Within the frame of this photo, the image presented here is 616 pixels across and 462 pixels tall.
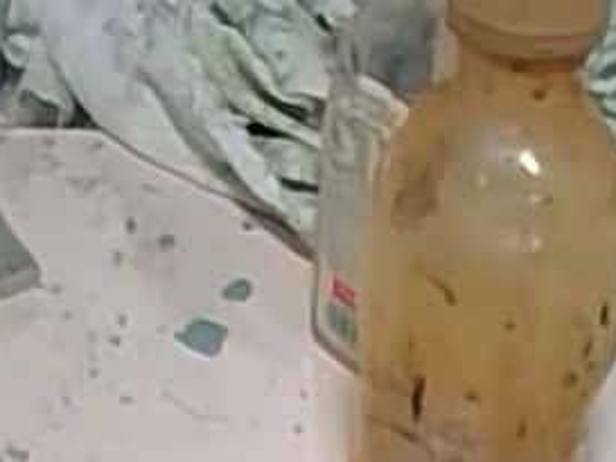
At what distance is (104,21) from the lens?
0.678 meters

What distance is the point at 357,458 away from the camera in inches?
17.81

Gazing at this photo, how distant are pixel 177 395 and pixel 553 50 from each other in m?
0.234

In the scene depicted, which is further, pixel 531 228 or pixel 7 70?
pixel 7 70

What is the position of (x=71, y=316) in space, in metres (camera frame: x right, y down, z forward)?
(-0.088, 0.032, 0.571)

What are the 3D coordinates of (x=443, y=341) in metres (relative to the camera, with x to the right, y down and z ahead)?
(0.036, 0.029, 0.406)

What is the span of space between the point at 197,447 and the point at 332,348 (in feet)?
0.214

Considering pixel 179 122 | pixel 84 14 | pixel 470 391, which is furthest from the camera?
pixel 84 14

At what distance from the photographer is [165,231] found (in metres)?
0.616

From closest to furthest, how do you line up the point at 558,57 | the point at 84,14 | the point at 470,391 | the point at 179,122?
the point at 558,57, the point at 470,391, the point at 179,122, the point at 84,14

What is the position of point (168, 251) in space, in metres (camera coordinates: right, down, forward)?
(-0.055, 0.008, 0.604)

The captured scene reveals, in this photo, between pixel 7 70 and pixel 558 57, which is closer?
pixel 558 57

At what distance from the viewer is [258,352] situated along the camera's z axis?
1.852 ft

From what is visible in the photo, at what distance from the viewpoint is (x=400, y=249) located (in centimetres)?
40.3

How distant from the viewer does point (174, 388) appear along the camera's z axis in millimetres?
550

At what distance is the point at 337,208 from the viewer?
52.1cm

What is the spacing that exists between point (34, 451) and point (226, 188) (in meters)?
0.153

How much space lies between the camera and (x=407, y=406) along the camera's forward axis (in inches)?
16.73

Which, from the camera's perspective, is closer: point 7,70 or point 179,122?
point 179,122

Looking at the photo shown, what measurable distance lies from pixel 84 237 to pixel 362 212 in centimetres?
14.3

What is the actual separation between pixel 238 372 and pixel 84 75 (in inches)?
7.24

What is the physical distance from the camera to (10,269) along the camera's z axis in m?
0.578

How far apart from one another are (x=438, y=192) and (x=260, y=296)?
203 mm
